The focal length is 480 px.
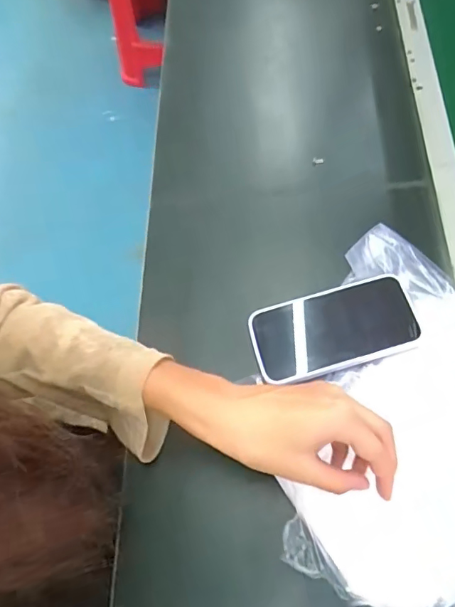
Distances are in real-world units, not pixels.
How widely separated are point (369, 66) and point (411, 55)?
0.172 ft

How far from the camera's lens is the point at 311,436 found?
29.9cm

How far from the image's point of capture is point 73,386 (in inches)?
14.17

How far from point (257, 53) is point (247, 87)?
0.055m

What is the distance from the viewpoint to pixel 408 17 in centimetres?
60.4

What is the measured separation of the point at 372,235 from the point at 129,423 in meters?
0.271

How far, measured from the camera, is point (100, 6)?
186.8cm

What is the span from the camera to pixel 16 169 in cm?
184.5

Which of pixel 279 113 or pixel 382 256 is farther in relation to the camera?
pixel 279 113

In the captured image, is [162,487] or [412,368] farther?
[162,487]

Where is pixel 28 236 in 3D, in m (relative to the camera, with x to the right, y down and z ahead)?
(-0.755, -0.256, 1.962)

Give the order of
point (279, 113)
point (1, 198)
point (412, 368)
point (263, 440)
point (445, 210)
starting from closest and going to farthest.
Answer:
1. point (263, 440)
2. point (412, 368)
3. point (445, 210)
4. point (279, 113)
5. point (1, 198)

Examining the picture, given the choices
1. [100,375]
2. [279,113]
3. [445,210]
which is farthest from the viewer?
[279,113]

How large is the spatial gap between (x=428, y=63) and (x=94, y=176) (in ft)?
4.799

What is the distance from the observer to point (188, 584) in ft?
1.572

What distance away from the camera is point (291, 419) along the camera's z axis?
30.7 centimetres

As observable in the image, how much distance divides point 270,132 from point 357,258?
29.7cm

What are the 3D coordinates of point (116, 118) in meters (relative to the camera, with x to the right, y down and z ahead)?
(-0.360, -0.616, 1.667)

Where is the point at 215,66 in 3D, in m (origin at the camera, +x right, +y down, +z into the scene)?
(-0.014, -0.345, 0.709)

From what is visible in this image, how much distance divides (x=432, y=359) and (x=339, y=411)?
152 millimetres

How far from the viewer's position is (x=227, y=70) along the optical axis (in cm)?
69.7

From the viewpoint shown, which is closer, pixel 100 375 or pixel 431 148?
pixel 100 375

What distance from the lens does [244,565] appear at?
0.481 m
